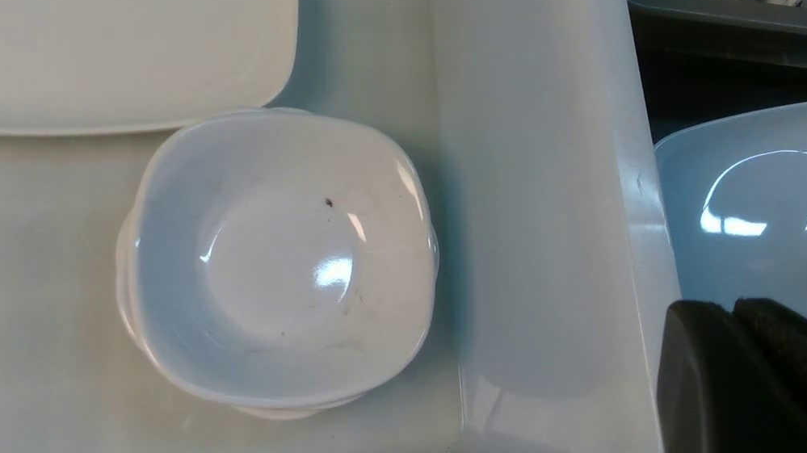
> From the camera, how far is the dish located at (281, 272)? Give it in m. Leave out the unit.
0.328
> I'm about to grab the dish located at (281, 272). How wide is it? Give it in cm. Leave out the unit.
13.1
